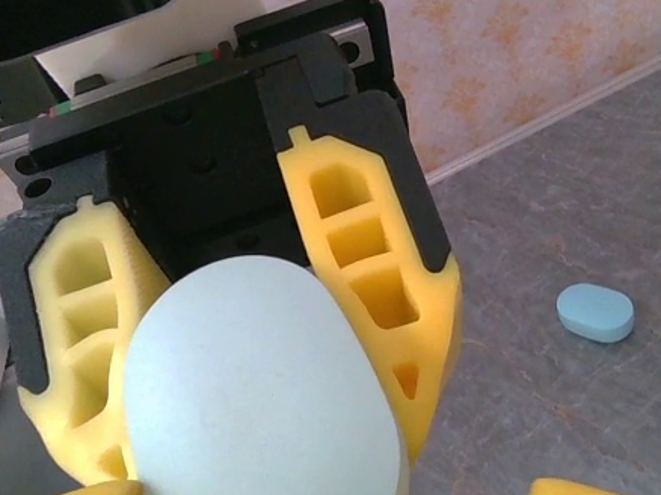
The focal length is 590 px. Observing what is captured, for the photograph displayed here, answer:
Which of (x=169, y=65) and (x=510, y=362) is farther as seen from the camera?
(x=510, y=362)

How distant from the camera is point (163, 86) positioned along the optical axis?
13.2 centimetres

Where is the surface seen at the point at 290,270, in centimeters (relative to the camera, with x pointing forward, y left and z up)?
(10.2, 0.7, -0.4)

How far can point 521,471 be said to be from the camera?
0.423m

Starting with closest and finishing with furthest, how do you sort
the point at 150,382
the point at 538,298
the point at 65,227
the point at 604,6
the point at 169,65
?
the point at 150,382 < the point at 65,227 < the point at 169,65 < the point at 538,298 < the point at 604,6

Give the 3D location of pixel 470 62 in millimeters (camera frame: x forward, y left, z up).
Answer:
(726, -169, 223)

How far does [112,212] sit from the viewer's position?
0.385 ft

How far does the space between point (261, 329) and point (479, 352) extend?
0.446m

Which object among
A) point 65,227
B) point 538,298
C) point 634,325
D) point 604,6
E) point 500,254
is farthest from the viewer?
point 604,6

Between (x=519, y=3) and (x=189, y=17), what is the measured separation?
25.89 inches

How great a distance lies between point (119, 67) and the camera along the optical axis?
142 millimetres

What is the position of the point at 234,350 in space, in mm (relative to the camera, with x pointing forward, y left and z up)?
(94, 15, -17)

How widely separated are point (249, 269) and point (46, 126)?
0.218 feet

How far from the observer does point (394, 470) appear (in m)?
0.081

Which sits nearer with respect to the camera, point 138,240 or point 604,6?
point 138,240

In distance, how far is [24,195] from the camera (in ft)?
0.415

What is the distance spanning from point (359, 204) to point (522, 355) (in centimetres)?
41.6

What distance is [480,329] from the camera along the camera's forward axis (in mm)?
528

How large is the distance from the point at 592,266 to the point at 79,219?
0.500 metres

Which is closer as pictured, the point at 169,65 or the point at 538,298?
the point at 169,65

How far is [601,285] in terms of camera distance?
1.669ft

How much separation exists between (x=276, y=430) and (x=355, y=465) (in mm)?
13

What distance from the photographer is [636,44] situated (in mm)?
763
